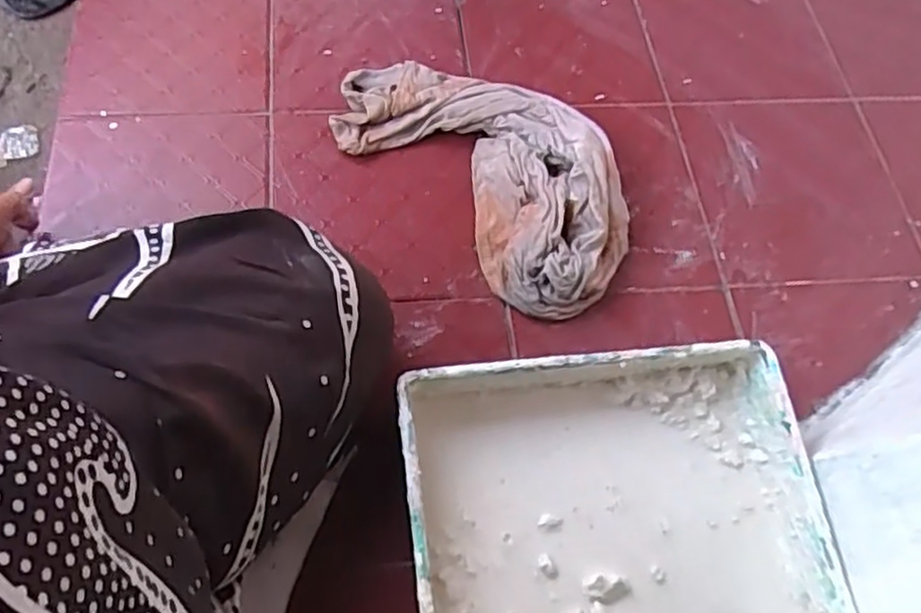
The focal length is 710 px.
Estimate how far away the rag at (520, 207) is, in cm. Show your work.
Opposite edges: (353, 69), (600, 299)
Physical size: about 31.2 cm
Apparent size = sqrt((600 - 353)^2 + (299 - 69)^2) = 338 px
Depth = focal length * physical size / apparent size = 710 * 31.2 / 338 = 65.5 cm
